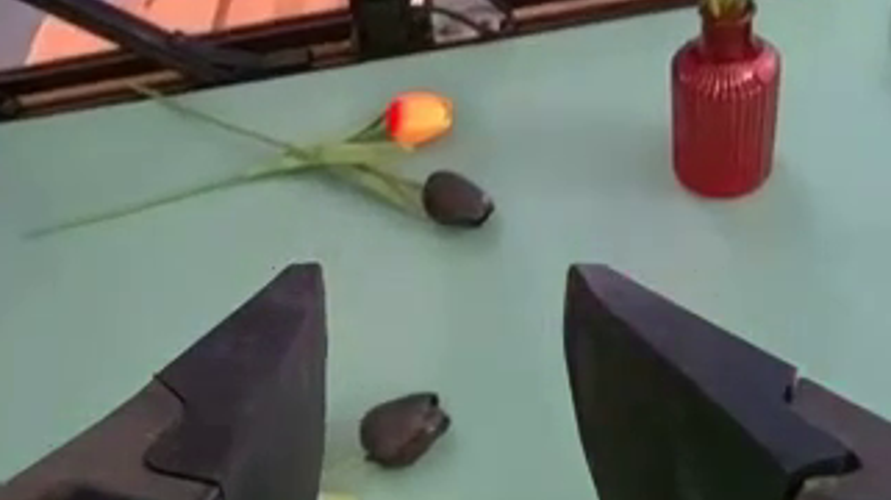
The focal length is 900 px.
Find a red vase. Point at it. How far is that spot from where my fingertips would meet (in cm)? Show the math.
Where the fingertips would meet: at (469, 300), depth: about 10.9 cm
Red vase: at (725, 65), depth: about 49.8 cm
Ahead = object depth - fingertip depth = 49.8 - 10.9 = 38.9 cm
Right of the fingertips: about 18.0 cm
Down from the fingertips: about -6.4 cm
Straight-line distance = sqrt(ahead^2 + right^2 + down^2) = sqrt(38.9^2 + 18.0^2 + (-6.4)^2) = 43.3 cm
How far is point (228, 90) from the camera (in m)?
0.71
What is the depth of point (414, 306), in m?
0.55
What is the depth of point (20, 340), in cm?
60.0
